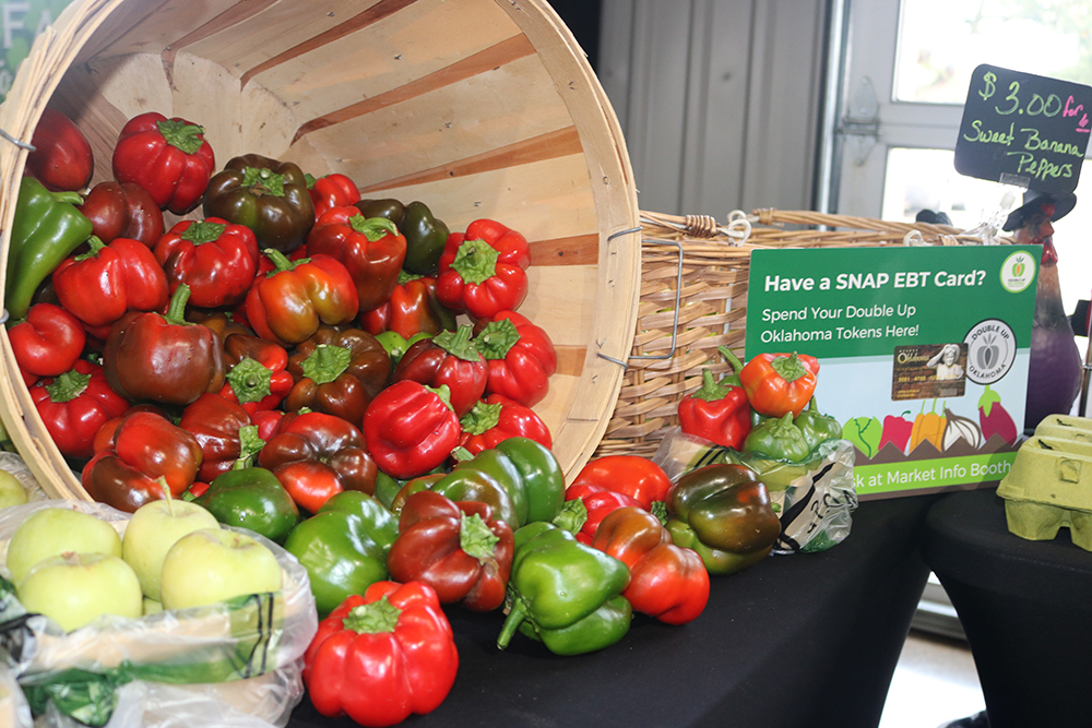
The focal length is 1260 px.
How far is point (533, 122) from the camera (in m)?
1.08
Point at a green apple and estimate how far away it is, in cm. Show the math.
Location: (81, 588)
Endpoints: (15, 588), (139, 589)
Size in the image = √((139 - 15)² + (589 - 588)²) = 124 px
Actual size ≈ 7.0 cm
Distance = focal length × actual size / size in the image = 1260 × 7.0 / 124 = 71.1 cm
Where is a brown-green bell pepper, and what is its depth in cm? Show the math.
Location: (723, 513)
Endpoints: (672, 488), (775, 540)
Size in the image = √((775 - 672)² + (540 - 488)²) = 115 px
Actual size ≈ 8.9 cm
Distance = focal length × actual size / size in the image = 1260 × 8.9 / 115 = 97.5 cm
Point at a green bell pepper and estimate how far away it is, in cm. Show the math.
Location: (565, 593)
Endpoints: (515, 544), (615, 642)
Size in the image = √((615 - 515)² + (642 - 544)²) = 140 px
Actual size ≈ 9.4 cm
Distance = focal length × actual size / size in the image = 1260 × 9.4 / 140 = 84.6 cm
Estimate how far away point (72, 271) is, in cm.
95.8
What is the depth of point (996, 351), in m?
1.17
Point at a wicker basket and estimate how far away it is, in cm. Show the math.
Location: (713, 301)
Endpoints: (595, 452), (923, 223)
Size in the image = √((923 - 595)² + (452 - 223)²) = 400 px
Actual size ≈ 35.7 cm
Distance = focal length × actual size / size in the image = 1260 × 35.7 / 400 = 112.5 cm
